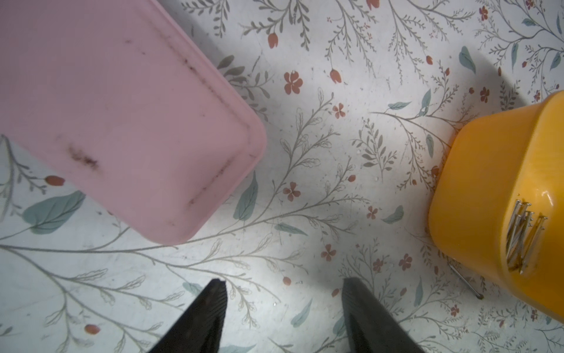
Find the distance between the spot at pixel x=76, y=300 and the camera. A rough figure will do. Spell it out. Twelve centimetres.
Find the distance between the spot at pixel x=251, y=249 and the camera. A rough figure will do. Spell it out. Fifteen centimetres.
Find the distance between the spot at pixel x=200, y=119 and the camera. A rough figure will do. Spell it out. Eleven centimetres.
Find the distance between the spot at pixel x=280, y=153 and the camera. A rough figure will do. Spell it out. Fifteen centimetres.
